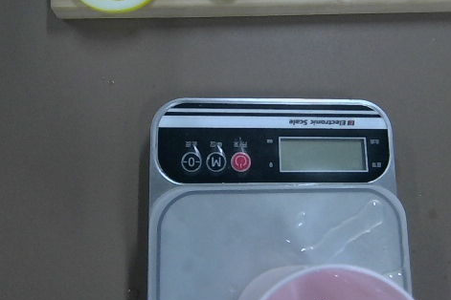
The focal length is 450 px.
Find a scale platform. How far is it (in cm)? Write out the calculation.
Position in the image: (212, 254)
Endpoints: (149, 228), (406, 228)
Size in the image = 406 - 149 = 257 px
Actual size ~ 14.2 cm
Depth = focal length * actual size / size in the image = 450 * 14.2 / 257 = 24.9 cm
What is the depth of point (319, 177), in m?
0.267
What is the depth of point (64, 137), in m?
0.275
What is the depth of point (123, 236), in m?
0.268
